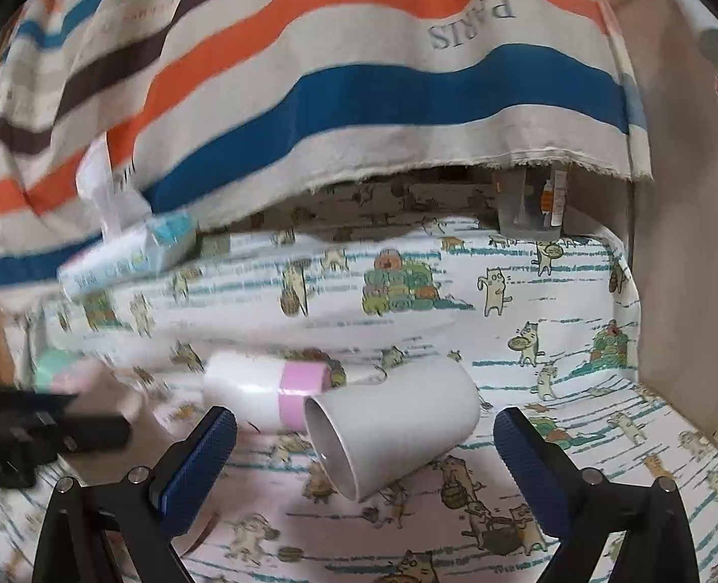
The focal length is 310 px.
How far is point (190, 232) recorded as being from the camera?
37.0 cm

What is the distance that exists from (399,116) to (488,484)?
1.031ft

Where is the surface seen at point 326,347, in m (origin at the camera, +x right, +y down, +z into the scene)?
(-0.033, 0.056, 0.306)

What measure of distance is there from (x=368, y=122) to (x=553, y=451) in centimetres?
26.3

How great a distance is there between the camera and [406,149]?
267mm

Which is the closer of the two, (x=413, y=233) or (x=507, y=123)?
(x=507, y=123)

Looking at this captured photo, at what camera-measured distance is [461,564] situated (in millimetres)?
119

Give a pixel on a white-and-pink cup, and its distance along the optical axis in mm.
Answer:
(265, 393), 235 mm

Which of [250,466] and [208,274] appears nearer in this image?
[250,466]

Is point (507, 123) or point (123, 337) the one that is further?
point (123, 337)

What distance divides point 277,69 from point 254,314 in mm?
260

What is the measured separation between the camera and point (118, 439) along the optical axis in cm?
9.7

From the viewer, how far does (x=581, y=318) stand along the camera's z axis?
299 millimetres

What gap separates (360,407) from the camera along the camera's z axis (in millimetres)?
173

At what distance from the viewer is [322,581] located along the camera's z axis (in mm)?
118

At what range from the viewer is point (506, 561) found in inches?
4.44

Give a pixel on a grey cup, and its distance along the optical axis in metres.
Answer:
(391,423), 0.170 metres

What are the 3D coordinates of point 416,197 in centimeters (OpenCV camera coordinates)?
(8.1, -13.7, 43.0)

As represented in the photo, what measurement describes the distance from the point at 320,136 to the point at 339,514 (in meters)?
0.293
